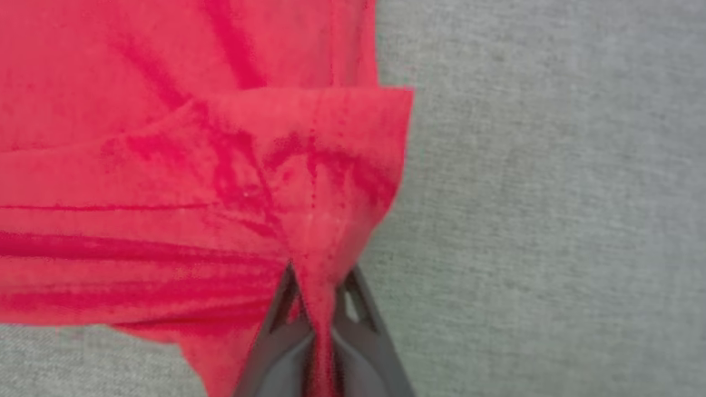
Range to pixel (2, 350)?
Pixel (2, 350) is at a depth of 0.120 meters.
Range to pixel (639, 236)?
Pixel (639, 236) is at a depth of 0.146 meters.
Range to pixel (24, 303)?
Pixel (24, 303) is at a depth of 0.120 meters.
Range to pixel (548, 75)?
Pixel (548, 75) is at a depth of 0.150 meters.
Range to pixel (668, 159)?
Pixel (668, 159) is at a depth of 0.151 meters.
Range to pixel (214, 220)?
Pixel (214, 220) is at a depth of 0.125 meters.
